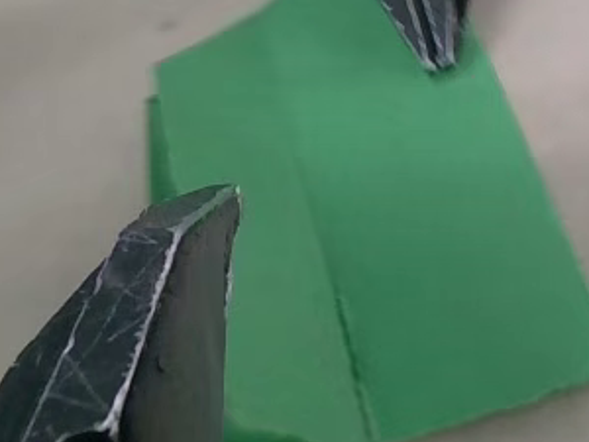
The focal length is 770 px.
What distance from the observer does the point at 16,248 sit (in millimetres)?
161

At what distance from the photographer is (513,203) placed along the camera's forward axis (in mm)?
135

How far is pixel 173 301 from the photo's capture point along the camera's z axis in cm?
7.5

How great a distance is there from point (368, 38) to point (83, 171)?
6.7cm

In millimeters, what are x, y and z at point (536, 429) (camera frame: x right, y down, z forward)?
(36, 31, 116)

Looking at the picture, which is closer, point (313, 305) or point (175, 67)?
point (313, 305)

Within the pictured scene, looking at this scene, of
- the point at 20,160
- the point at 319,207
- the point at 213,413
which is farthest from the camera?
the point at 20,160

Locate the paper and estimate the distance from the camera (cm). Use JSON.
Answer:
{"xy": [383, 224], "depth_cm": 14.1}

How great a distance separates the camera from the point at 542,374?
0.119 meters

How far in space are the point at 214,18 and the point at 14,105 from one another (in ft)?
0.165

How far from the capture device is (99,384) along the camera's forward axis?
0.218 feet

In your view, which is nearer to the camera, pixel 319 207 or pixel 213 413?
pixel 213 413

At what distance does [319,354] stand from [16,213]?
7.4 cm

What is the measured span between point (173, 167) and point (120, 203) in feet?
0.041

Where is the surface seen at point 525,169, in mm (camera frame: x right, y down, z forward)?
(43, -9, 139)

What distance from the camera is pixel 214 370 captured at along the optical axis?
0.097 m

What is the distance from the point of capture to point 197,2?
0.187m

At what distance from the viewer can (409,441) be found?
0.121 metres
